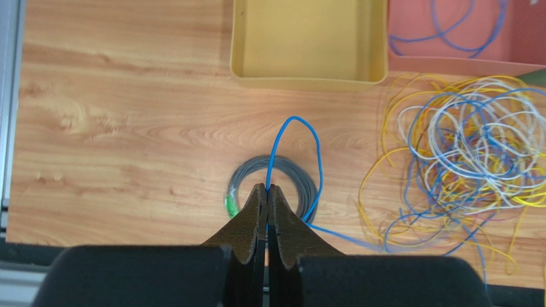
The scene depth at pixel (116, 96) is 0.396 meters.
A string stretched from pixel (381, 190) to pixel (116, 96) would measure 0.379 meters.
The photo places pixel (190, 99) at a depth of 0.398 meters.
